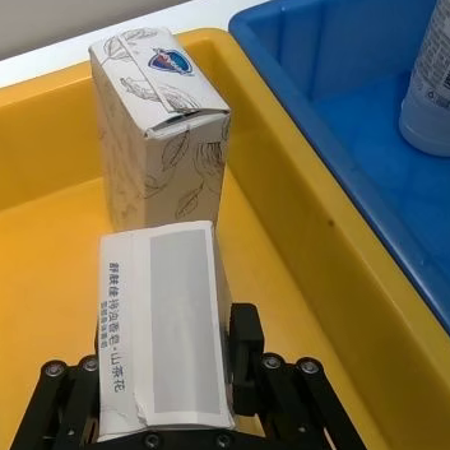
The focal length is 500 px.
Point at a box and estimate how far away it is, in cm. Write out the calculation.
Pixel: (162, 282)
Edge pixels: (100, 331), (226, 327)
Apparent size = √((226 - 100)² + (331 - 327)²) = 126 px
Real size ≈ 3.7 cm
Distance from the camera = focal length × real size / apparent size = 500 × 3.7 / 126 = 14.7 cm
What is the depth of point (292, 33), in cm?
25.9
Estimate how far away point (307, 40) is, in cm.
26.5
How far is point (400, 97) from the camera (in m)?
0.298
